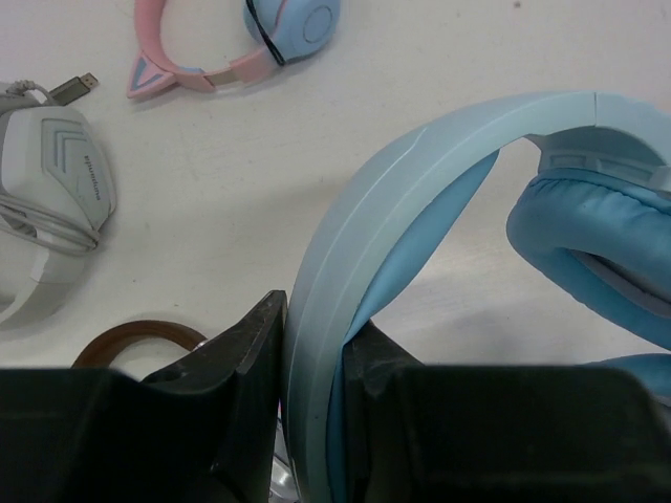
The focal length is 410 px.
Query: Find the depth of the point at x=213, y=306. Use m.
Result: Approx. 0.362 m.
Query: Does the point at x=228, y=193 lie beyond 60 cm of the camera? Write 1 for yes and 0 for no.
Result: 0
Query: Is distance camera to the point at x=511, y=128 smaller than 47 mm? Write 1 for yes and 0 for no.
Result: 0
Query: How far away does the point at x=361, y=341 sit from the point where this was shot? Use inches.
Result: Approx. 3.8 in.
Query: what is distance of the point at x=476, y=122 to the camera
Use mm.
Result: Approx. 106 mm.
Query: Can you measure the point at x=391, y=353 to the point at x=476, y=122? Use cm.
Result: Approx. 6.3 cm.
